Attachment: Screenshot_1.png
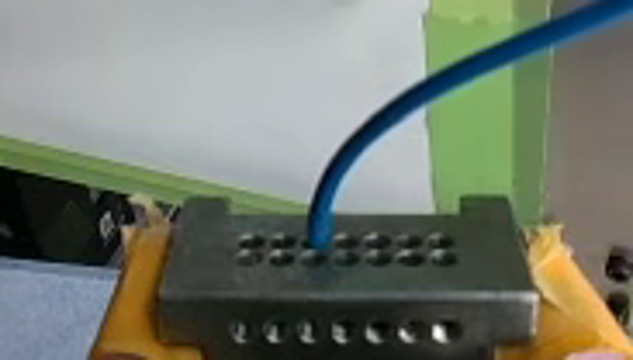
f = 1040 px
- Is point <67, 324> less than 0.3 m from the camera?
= no
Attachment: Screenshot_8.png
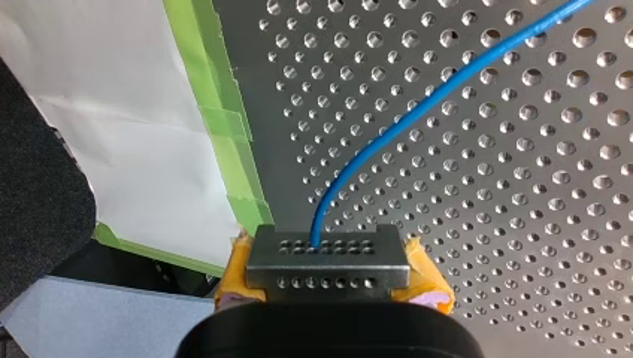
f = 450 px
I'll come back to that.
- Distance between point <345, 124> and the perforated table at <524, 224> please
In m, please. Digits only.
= 0.129
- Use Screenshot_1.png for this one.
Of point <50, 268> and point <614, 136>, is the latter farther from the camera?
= no
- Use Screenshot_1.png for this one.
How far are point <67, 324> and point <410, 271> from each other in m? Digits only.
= 0.402
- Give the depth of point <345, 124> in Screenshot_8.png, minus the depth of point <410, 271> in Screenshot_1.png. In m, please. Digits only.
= 0.170
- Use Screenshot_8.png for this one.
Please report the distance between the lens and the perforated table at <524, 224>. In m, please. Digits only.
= 0.283
